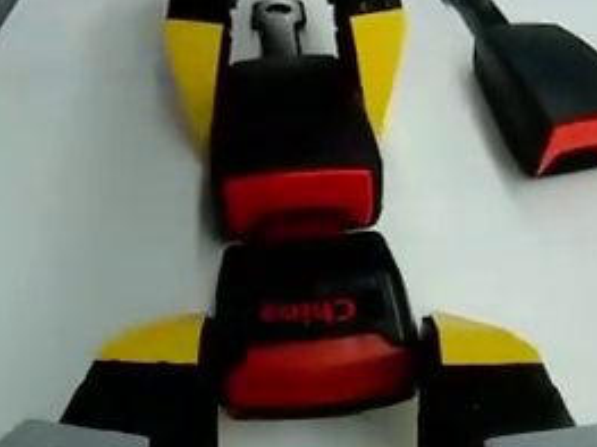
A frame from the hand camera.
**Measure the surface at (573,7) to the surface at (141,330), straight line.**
About 30.1 centimetres, straight-line.

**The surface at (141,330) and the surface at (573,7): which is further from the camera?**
The surface at (573,7).

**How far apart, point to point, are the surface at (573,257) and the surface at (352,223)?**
I'd say 8.2 centimetres.

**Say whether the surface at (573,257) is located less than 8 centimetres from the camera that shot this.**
nope

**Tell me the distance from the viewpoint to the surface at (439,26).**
Estimated at 23.9 centimetres.

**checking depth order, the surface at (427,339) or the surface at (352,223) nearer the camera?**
The surface at (427,339) sits closer.

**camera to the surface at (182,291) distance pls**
15.7 centimetres or so.

